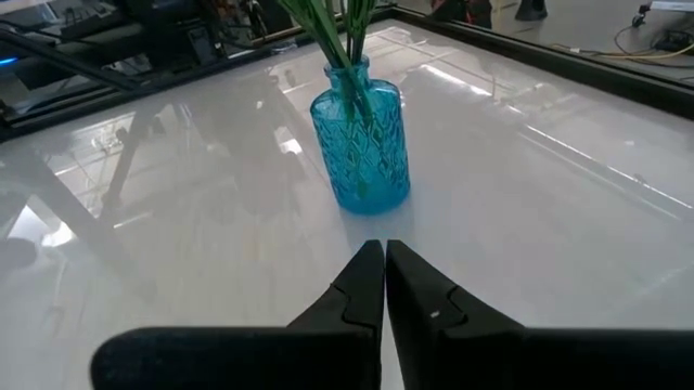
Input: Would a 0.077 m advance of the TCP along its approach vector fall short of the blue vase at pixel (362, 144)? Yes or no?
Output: Yes
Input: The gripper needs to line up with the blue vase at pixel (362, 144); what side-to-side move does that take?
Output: Left: 0.004 m
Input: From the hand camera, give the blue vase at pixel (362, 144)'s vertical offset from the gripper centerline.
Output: Up: 0.006 m
